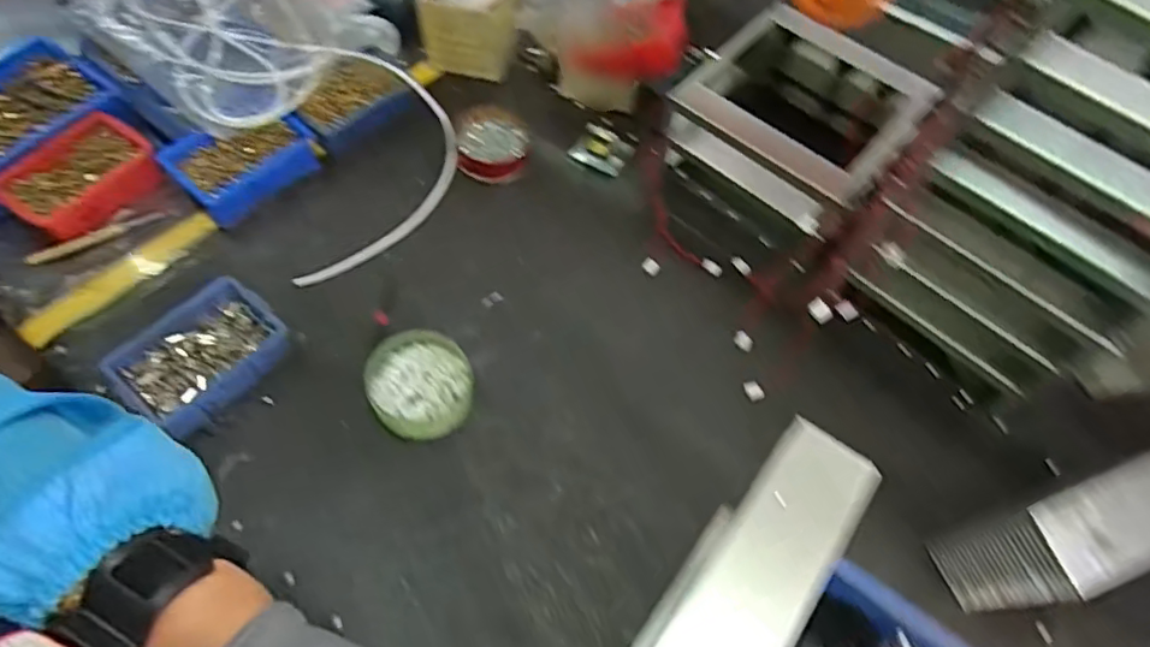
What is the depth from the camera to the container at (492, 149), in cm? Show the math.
Opposite edges: (491, 105), (491, 184)
True size across the line of sight ≈ 10.0 cm
Size in the image = 184 − 105 = 79 px
Focal length ≈ 670 px
Distance from the camera = focal length × true size ÷ size in the image = 670 × 10.0 ÷ 79 = 84.8 cm
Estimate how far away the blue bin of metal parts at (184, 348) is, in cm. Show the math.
Opposite edges: (128, 407), (263, 299)
True size across the line of sight ≈ 17.1 cm
Size in the image = √((263 − 128)² + (407 − 299)²) = 173 px
Distance from the camera = focal length × true size ÷ size in the image = 670 × 17.1 ÷ 173 = 66.2 cm
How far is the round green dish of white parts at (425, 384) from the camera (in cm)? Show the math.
Opposite edges: (418, 329), (418, 440)
True size across the line of sight ≈ 11.2 cm
Size in the image = 440 − 329 = 111 px
Distance from the camera = focal length × true size ÷ size in the image = 670 × 11.2 ÷ 111 = 67.6 cm
